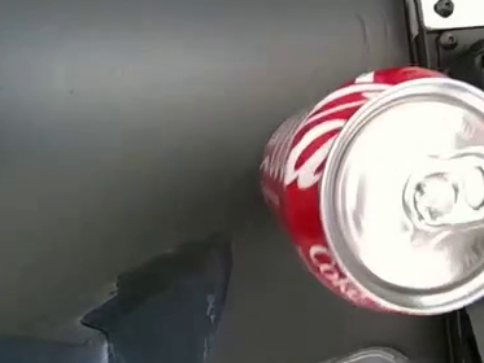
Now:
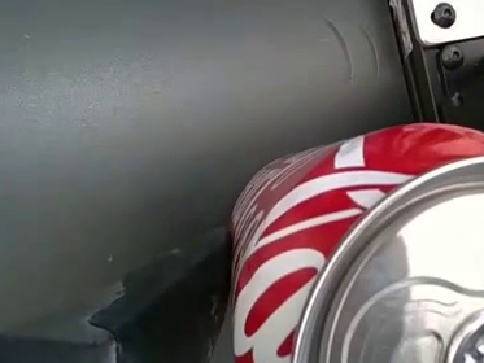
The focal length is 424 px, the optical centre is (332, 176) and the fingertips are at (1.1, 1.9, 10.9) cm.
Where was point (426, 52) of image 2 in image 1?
[428, 35]
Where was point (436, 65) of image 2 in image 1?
[435, 46]
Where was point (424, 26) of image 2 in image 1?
[428, 14]
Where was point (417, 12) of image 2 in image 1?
[423, 3]
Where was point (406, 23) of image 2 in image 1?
[415, 12]
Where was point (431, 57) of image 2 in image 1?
[431, 40]
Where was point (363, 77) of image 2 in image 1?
[377, 54]
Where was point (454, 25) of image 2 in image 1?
[452, 15]
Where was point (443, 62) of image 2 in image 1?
[440, 44]
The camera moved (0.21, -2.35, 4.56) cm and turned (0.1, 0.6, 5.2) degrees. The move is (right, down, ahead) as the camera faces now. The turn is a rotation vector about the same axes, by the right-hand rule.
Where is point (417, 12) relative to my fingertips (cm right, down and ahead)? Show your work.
In image 1: (423, 3)
Lens distortion: small, but there's too little parallax to triangulate reliably
Estimated depth ≈ 15.5 cm
Right of the camera = (x − centre x) × depth / focal length = (417 − 332) × 15.5 / 424 = 3.1 cm
Down from the camera = (y − centre y) × depth / focal length = (12 − 176) × 15.5 / 424 = -6.0 cm
Offset = (right, down, depth) − fingertips = (3.1, -6.0, 15.5) − (1.1, 1.9, 10.9) = (2.0, -7.9, 4.6) cm
Between the fingers? no
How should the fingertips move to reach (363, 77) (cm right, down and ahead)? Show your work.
In image 1: (377, 54)
Lens distortion: small
With the camera's turn undone = (377, 54) rotated by (-0.1, -0.6, -5.2) degrees = (361, 52)
Shift in y = 52 − 77 = -25 px
Pixels from centre = 52 − 176 = -124 px
Depth = (focal length × move down − pixels from centre × move ahead) / shift = (424 × (-2.35) − (-124) × 4.56) / (-25) = (-996.4 − (-565.44)) / (-25) = -430.96 / (-25) = 17.2 cm
Right of the camera = (x − centre x) × depth / focal length = (363 − 332) × 17.2 / 424 = 1.3 cm
Down from the camera = (y − centre y) × depth / focal length = (77 − 176) × 17.2 / 424 = -4.0 cm
Offset = (right, down, depth) − fingertips = (1.3, -4.0, 17.2) − (1.1, 1.9, 10.9) = (0.2, -5.9, 6.3) cm
Between the fingers? no
